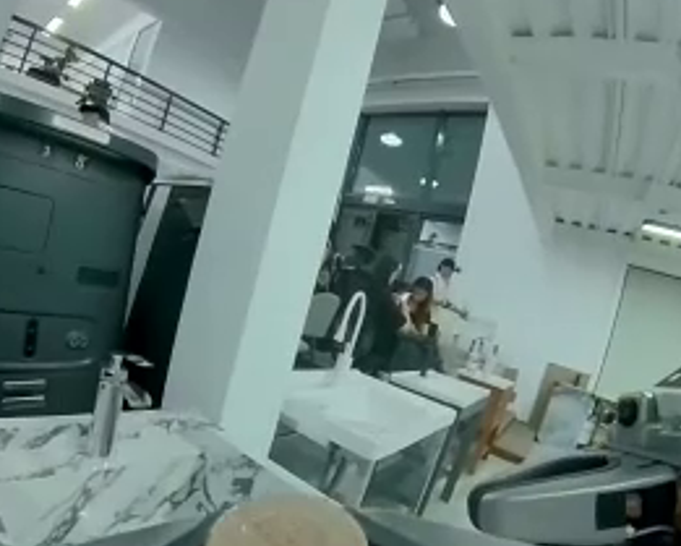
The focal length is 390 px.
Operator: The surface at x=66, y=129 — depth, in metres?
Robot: I'd say 0.7 metres.
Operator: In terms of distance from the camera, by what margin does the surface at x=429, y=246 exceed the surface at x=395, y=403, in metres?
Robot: It's 4.6 metres deeper.
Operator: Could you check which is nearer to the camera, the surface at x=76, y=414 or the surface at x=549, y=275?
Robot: Closer: the surface at x=76, y=414
